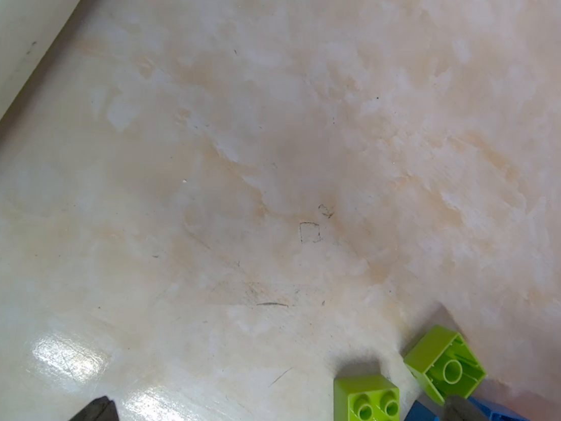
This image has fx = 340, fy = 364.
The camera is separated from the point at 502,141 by 9 in.
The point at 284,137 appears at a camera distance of 8 in.
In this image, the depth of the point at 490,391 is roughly 9 in.
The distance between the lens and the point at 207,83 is 7 in.
